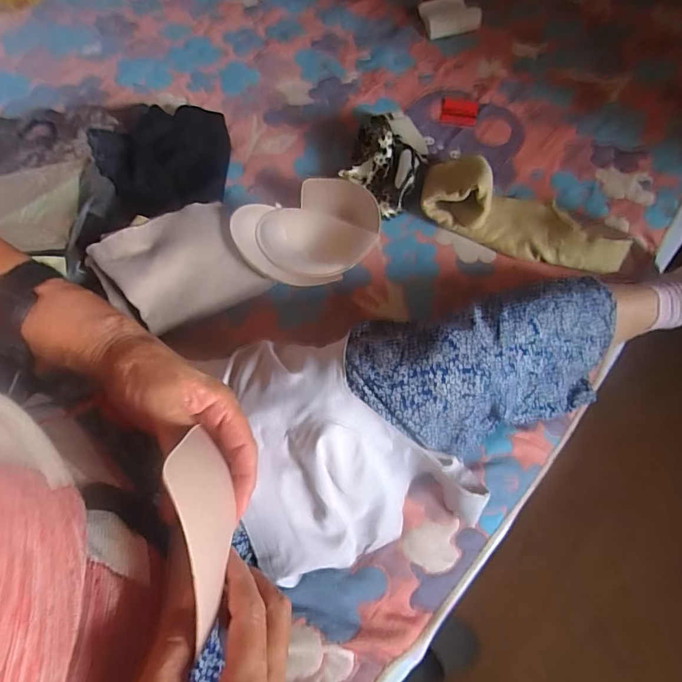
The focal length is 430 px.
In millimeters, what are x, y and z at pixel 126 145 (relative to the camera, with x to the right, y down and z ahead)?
(-319, -292, 643)

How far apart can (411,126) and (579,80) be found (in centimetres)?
36.3

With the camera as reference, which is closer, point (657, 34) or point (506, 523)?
point (506, 523)

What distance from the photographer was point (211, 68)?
82.4 centimetres

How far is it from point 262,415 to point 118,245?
28.7cm

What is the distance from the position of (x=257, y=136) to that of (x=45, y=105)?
0.38 metres

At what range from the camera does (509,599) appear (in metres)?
0.91

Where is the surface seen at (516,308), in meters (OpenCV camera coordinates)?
(0.188, -0.034, 0.463)

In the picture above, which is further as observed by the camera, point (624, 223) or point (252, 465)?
point (624, 223)

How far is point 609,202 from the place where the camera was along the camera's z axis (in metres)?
0.66

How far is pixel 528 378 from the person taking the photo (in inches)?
18.36

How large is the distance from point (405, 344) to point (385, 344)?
0.02 m

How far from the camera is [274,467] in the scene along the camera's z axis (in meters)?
0.37

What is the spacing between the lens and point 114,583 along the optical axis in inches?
10.74

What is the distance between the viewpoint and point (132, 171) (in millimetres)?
637

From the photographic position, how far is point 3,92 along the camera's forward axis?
0.77 m

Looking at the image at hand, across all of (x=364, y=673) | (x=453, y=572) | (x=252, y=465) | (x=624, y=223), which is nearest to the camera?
(x=252, y=465)

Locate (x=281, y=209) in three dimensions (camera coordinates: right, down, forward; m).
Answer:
(-0.084, -0.185, 0.609)

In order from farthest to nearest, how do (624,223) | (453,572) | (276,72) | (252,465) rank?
1. (276,72)
2. (624,223)
3. (453,572)
4. (252,465)

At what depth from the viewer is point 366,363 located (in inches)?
15.90

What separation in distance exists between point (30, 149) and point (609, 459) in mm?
1240

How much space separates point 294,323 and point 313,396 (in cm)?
21.1

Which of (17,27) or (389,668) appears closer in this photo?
(389,668)
